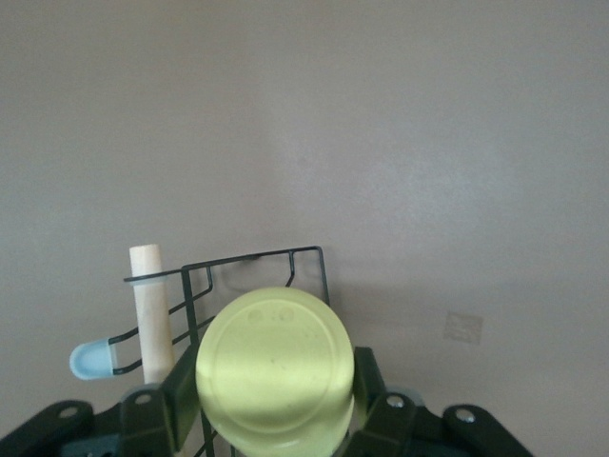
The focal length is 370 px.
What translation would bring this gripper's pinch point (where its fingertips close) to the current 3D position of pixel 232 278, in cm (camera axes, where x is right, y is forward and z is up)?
(-5.8, 17.9, 1.5)

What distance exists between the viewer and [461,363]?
0.312 metres

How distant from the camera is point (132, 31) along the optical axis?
0.364 metres

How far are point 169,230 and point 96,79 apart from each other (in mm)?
174

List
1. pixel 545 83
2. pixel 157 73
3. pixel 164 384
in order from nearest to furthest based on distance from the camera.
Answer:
1. pixel 164 384
2. pixel 545 83
3. pixel 157 73

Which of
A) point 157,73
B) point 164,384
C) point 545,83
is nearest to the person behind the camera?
point 164,384

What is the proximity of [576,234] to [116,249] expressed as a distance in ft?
1.359

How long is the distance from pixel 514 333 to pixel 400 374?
0.101 meters

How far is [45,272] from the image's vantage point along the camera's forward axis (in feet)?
1.224

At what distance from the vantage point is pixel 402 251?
0.321 m

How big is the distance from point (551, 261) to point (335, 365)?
0.260 metres

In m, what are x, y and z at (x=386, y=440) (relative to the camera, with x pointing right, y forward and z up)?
(0.020, 0.092, -0.053)

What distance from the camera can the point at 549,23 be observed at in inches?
12.05

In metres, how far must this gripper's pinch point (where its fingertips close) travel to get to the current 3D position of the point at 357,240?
0.179

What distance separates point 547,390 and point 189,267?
0.325 meters

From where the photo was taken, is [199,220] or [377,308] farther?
[199,220]

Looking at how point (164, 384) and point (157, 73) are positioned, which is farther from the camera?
point (157, 73)

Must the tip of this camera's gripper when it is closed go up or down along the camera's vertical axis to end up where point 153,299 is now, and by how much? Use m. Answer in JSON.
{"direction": "up", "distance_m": 0.027}

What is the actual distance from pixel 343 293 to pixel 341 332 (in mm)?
190

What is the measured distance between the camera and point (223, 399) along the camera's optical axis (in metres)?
0.129

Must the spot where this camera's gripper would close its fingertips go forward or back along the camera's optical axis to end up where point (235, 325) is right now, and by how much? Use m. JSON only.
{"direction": "back", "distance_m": 0.026}

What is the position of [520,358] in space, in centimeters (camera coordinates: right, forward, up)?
(17.8, 30.5, -10.7)

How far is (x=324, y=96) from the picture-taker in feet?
1.095

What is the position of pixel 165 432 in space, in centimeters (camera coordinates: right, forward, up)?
(-3.7, 9.4, -5.2)

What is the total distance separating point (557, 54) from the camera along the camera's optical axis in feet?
1.000

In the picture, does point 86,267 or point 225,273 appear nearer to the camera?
point 225,273

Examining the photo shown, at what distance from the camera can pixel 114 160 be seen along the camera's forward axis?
0.364m
